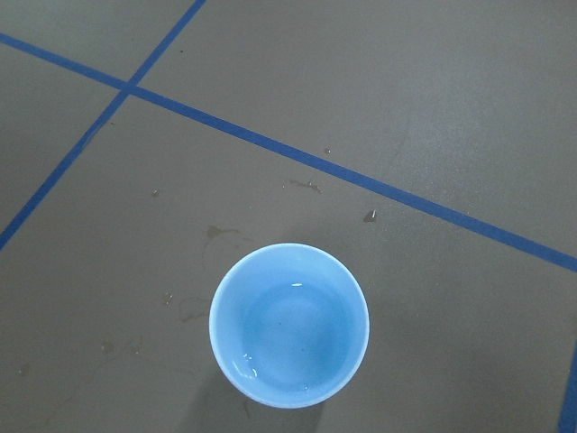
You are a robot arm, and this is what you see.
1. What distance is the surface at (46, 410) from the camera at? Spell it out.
Twenty-seven centimetres.
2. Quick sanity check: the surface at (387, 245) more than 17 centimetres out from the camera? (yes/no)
Yes.
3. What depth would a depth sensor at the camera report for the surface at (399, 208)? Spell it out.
Thirty-one centimetres.
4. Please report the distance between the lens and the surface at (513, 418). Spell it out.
Twenty-five centimetres.
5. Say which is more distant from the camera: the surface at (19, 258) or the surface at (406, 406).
The surface at (19, 258).
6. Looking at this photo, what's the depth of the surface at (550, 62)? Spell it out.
Thirty-five centimetres.
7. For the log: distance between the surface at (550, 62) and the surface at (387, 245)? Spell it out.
Twenty-two centimetres.
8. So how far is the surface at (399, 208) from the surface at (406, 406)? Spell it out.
Thirteen centimetres.
